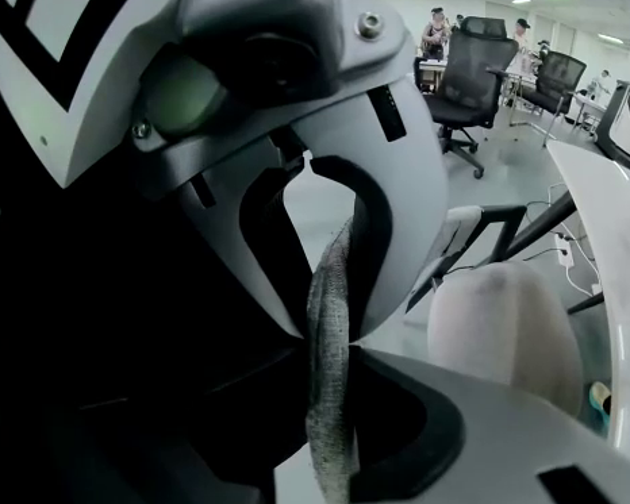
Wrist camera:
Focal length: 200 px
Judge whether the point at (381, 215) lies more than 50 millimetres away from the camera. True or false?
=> true
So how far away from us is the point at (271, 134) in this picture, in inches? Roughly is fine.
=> Somewhere near 3 inches.
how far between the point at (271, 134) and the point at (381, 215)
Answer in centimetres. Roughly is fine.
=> Around 5 centimetres, point to point.
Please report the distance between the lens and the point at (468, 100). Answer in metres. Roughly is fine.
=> About 0.99 metres from the camera.
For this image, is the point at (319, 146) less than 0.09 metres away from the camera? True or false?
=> true
